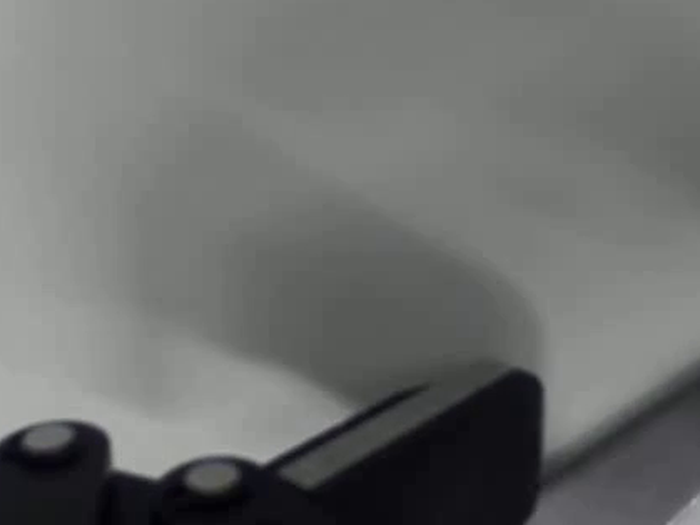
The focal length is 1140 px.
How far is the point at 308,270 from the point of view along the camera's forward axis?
14.2 centimetres

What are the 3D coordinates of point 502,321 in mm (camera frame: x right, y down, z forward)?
(19, 7, 142)

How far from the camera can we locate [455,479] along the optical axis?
0.133 meters

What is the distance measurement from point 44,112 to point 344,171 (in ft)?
0.121

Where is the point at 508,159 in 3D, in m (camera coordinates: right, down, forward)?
(0.019, -0.012, 0.136)

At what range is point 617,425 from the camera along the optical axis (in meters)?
0.146

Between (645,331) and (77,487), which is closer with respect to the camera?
(77,487)

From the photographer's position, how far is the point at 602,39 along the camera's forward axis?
0.432 ft

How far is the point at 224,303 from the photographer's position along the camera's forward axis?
0.472 ft

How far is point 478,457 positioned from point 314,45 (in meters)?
0.052

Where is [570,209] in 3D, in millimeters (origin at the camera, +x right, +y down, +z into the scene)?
(27, -6, 138)

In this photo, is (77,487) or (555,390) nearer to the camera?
(77,487)

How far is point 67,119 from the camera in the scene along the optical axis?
0.456 feet

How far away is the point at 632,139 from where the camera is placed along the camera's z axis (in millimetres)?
135

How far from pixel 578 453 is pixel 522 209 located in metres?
0.034

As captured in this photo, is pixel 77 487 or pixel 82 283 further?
pixel 82 283

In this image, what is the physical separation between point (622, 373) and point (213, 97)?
0.061 m

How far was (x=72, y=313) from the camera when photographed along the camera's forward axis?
0.146 metres

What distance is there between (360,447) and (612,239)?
4.1 cm

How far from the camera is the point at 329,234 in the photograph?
14.1cm
